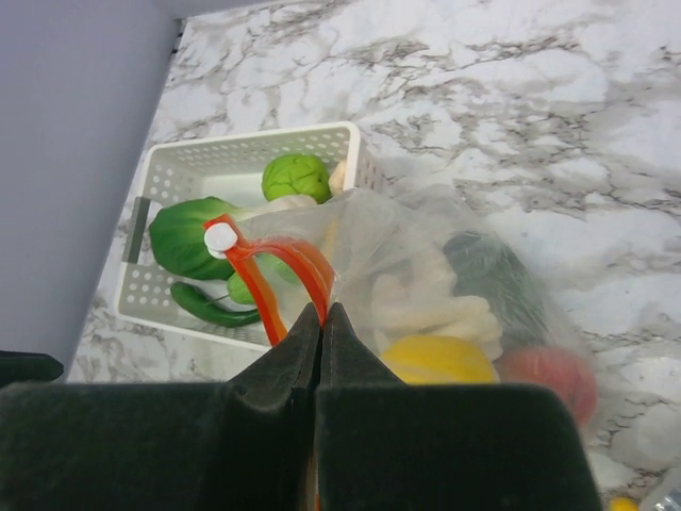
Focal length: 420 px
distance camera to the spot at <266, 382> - 3.1 inches
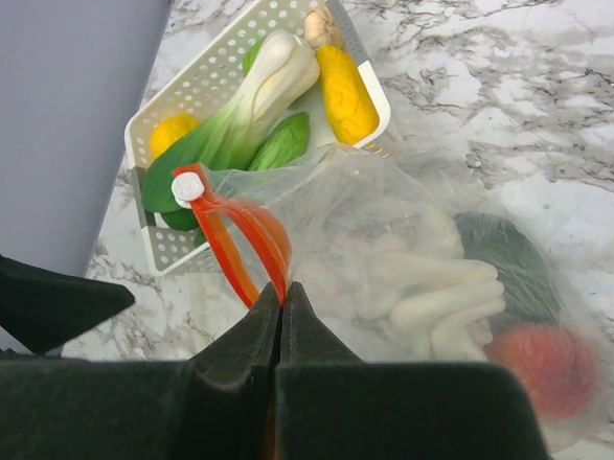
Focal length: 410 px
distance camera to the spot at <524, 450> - 1.2 inches
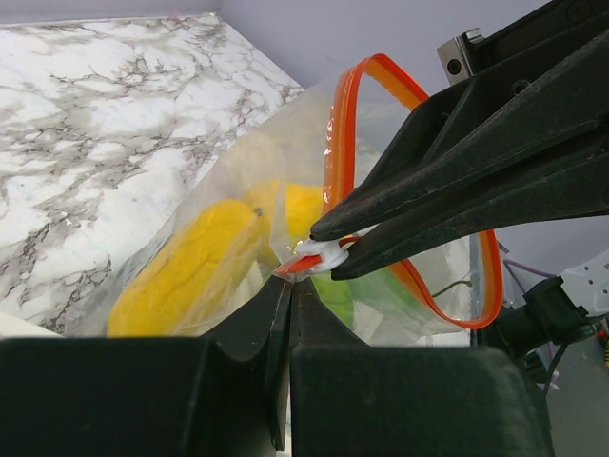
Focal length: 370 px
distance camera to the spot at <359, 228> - 4.4 inches
